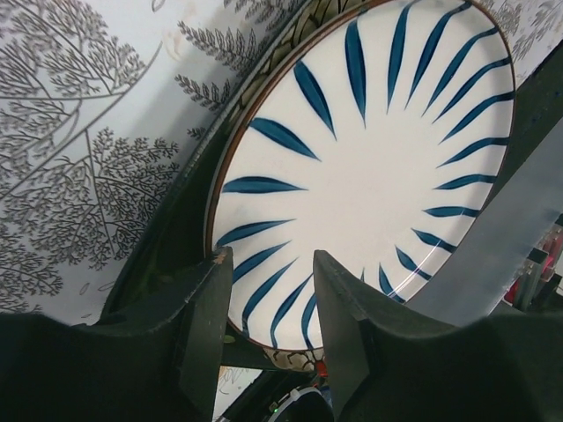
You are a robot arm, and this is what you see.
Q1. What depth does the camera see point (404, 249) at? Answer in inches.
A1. About 9.4 in from the camera.

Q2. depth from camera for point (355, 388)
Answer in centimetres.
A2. About 6.9 cm from the camera.

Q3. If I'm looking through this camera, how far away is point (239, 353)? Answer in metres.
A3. I'd say 0.181 m.

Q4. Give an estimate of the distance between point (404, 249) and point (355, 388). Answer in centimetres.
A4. Best guess: 18.2 cm.

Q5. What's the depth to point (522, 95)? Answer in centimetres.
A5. Approximately 33.7 cm.

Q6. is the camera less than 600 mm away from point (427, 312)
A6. Yes

